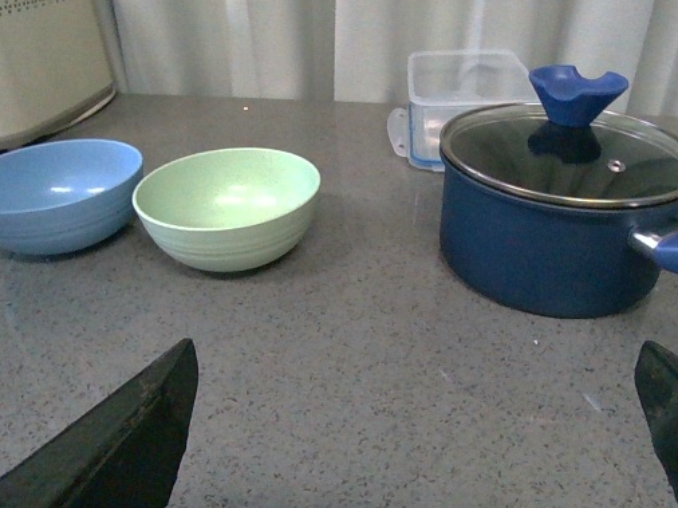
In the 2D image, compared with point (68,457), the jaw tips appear higher.
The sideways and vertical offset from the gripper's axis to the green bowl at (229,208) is 11.9 cm to the left and 13.3 cm down.
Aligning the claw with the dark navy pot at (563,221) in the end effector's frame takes 10.6 cm to the right and 7.6 cm down.
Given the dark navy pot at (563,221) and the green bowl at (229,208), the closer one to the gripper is the dark navy pot.
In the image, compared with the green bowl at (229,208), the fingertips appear lower.
